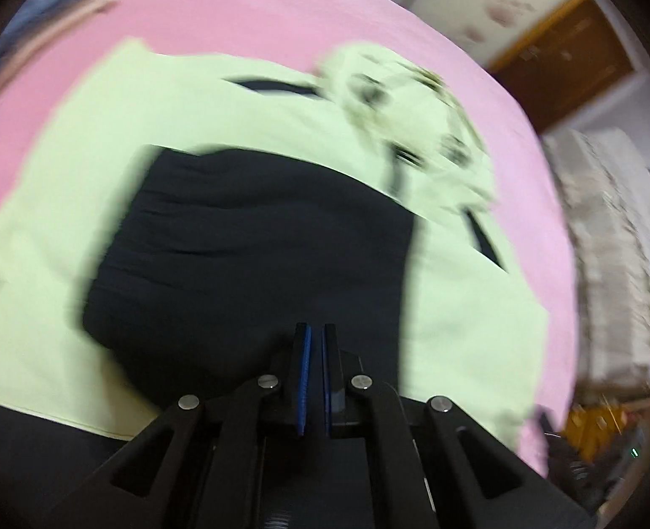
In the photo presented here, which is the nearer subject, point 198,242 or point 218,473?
point 218,473

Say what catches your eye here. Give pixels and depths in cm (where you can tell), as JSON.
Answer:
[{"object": "pale green garment", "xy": [197, 128]}, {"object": "dark panel", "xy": [249, 246], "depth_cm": 14.1}]

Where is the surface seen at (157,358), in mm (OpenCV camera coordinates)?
(-89, 49, 110)

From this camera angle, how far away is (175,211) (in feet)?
0.43

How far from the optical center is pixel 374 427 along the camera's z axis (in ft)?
0.20

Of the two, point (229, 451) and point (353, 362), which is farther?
point (353, 362)

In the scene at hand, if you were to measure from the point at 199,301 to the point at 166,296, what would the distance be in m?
0.02

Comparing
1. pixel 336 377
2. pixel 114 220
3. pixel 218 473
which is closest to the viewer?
pixel 218 473

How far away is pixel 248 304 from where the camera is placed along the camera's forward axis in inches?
5.32

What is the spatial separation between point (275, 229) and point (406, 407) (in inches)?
4.50

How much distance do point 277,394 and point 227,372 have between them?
55 mm

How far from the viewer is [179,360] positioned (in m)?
0.11

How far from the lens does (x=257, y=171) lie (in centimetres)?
15.1

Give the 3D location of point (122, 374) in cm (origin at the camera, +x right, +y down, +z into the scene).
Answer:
(-11.1, 6.0, 10.0)

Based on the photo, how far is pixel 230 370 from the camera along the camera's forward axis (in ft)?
0.39

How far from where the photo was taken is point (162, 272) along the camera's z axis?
4.79 inches

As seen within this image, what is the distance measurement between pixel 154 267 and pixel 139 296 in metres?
0.02

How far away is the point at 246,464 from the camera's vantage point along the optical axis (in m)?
0.05
